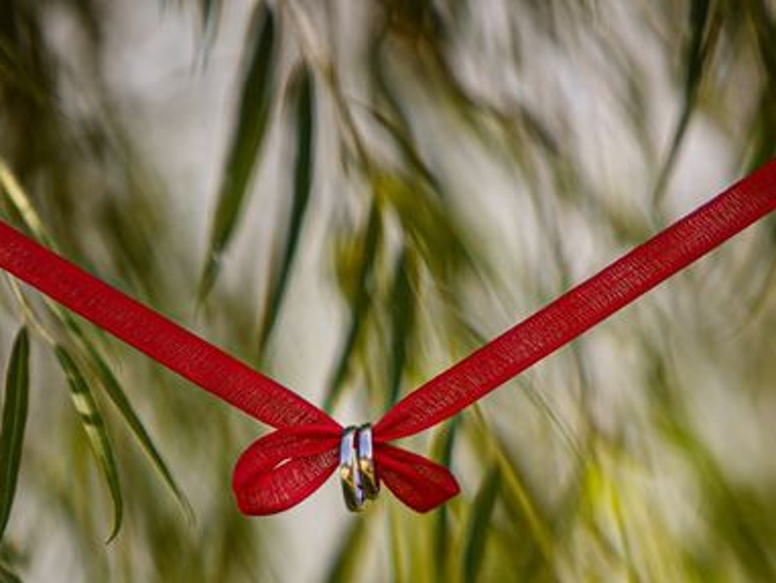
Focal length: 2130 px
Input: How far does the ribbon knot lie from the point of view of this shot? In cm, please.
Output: 53.9
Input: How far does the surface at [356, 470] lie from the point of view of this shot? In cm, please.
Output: 52.1
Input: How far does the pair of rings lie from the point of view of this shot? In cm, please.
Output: 52.1
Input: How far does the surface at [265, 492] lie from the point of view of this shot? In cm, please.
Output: 54.5
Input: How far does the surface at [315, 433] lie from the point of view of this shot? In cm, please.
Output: 53.4
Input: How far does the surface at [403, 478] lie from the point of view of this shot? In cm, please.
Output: 54.0
